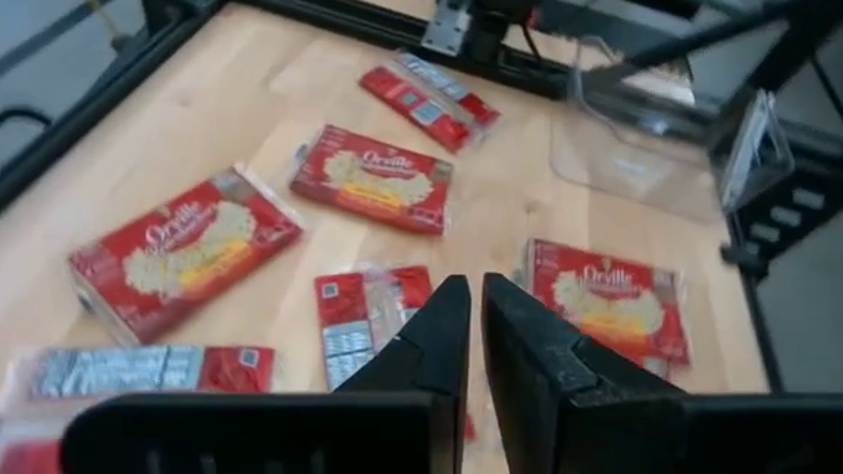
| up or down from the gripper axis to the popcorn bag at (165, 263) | down |
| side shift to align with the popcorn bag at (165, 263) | left 231mm |
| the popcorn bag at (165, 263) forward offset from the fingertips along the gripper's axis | 256mm |
